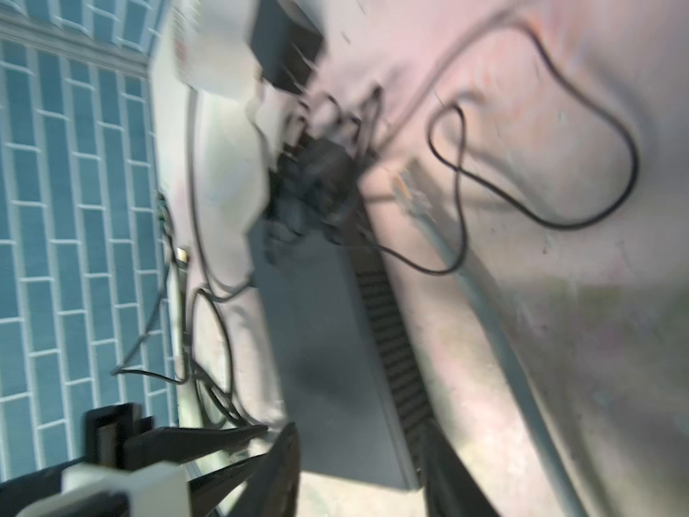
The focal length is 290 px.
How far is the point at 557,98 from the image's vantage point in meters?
0.09

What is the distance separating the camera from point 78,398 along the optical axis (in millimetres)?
566

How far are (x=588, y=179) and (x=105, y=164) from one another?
0.77 meters

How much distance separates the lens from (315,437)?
0.16 metres

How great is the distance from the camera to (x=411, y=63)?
0.428ft

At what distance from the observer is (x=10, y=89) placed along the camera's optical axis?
0.53m

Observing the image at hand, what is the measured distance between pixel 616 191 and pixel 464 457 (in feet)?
0.35

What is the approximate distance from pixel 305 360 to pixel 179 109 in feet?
1.44

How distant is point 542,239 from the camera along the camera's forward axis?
9.4 cm

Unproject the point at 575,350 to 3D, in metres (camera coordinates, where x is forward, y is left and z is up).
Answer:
(0.088, -0.073, -0.027)

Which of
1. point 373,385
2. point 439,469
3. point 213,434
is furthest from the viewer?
point 213,434

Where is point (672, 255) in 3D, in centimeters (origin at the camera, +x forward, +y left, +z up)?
(7.2, -8.5, 0.1)

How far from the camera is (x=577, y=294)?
0.09m

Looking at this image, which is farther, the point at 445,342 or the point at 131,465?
the point at 131,465

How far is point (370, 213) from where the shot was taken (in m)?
0.15

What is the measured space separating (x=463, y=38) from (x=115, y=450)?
243 millimetres

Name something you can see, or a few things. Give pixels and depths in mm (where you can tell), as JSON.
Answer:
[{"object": "clear plug", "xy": [409, 188]}, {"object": "switch", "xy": [324, 358], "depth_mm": 150}]

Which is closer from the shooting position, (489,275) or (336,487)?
(489,275)
